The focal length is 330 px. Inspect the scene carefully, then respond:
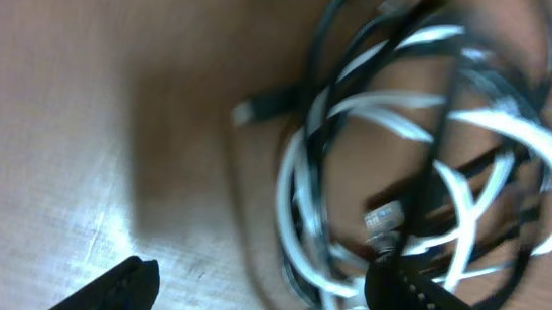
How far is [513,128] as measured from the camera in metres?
0.156

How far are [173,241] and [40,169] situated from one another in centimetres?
5.7

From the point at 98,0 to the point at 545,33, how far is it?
0.649ft

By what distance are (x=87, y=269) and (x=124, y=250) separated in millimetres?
16

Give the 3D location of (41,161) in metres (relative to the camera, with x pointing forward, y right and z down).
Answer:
(0.119, -0.088, 0.002)

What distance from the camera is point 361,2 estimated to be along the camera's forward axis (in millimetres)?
137

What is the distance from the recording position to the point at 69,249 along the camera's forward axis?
0.412 feet

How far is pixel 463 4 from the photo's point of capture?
0.486ft

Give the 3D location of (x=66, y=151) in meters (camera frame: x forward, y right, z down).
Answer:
(0.120, -0.079, -0.001)

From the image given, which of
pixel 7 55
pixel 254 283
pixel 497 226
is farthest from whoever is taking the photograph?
pixel 497 226

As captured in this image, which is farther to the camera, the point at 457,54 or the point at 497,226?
the point at 497,226

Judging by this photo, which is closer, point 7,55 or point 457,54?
point 7,55

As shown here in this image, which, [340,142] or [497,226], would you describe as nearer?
[340,142]

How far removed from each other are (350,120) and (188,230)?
0.084 metres

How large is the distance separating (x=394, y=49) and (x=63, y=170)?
0.471 feet

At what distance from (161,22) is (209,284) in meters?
0.109

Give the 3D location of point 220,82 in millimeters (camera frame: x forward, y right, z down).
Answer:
(129, -22, -29)

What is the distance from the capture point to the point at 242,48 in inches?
5.09

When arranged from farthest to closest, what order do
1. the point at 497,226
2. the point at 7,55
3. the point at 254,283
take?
the point at 497,226 > the point at 254,283 > the point at 7,55

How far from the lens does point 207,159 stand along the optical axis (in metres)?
0.133

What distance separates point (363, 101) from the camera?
144 mm

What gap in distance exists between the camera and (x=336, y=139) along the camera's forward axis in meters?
0.144

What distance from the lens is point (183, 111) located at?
0.128 m
